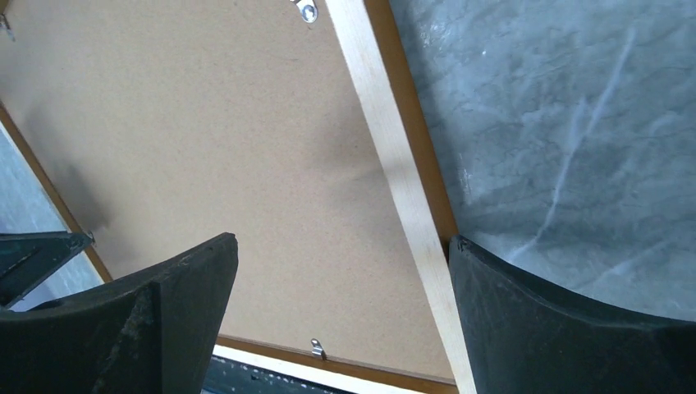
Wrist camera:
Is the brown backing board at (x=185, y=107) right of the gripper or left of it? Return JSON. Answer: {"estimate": "left"}
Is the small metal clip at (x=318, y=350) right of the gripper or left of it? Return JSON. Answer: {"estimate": "left"}
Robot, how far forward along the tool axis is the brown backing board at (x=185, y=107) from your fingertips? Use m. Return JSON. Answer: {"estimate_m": 0.095}
